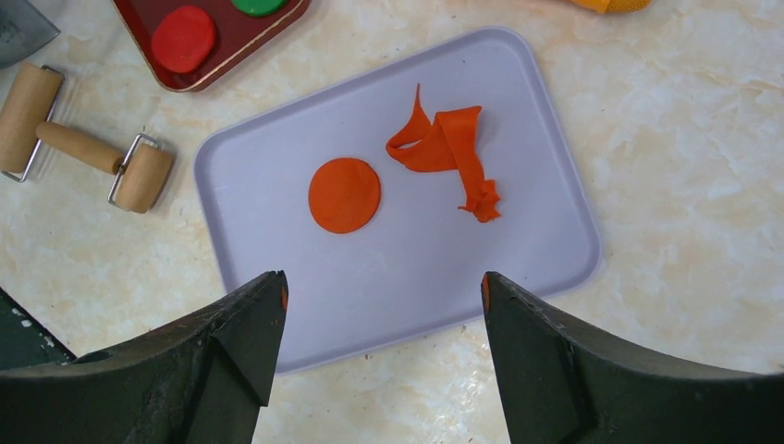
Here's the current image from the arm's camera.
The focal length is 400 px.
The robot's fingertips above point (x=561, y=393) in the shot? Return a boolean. True.
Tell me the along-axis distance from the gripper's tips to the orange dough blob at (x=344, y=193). 0.160 m.
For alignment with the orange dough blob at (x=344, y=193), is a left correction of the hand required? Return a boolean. True
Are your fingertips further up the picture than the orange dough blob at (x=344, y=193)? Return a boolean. False.
